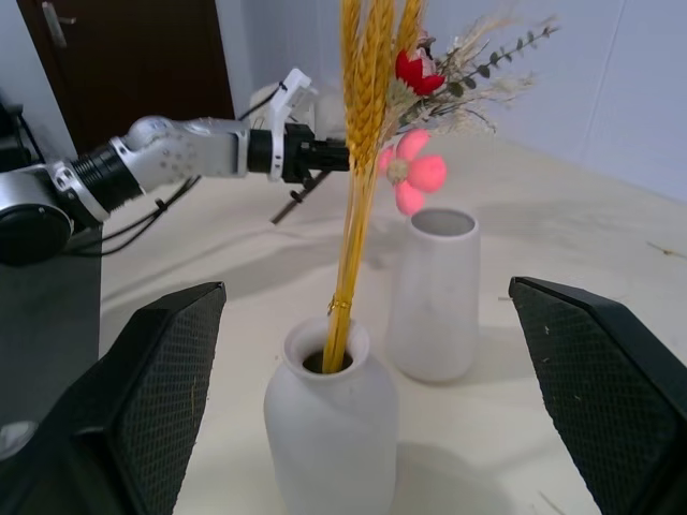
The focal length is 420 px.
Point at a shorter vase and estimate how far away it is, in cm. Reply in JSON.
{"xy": [433, 335], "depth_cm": 32.3}
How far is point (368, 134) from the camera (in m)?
0.20
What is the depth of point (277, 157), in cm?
42.6
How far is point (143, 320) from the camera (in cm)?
7.4
